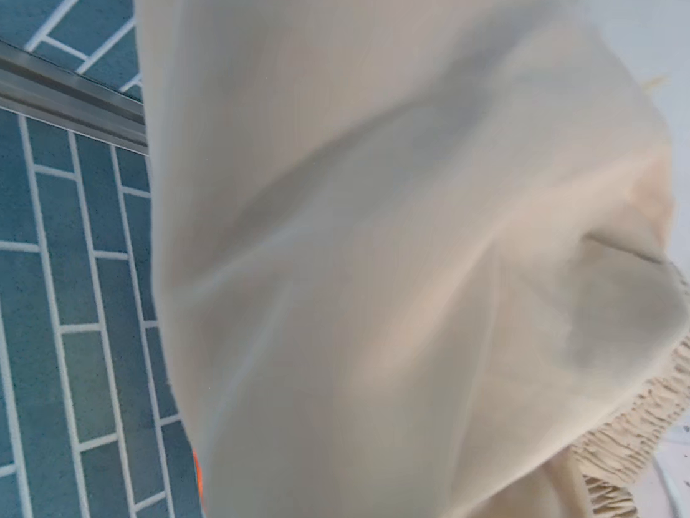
The picture puts the point at [680, 484] at a depth of 24 cm.
From where the picture was taken, the point at [63, 497] is about 29 cm away.
The segment joining the point at [58, 374] and the point at [86, 347] has a length of 3 cm.
From the viewpoint of this photo, the point at [58, 374] is 31 cm away.
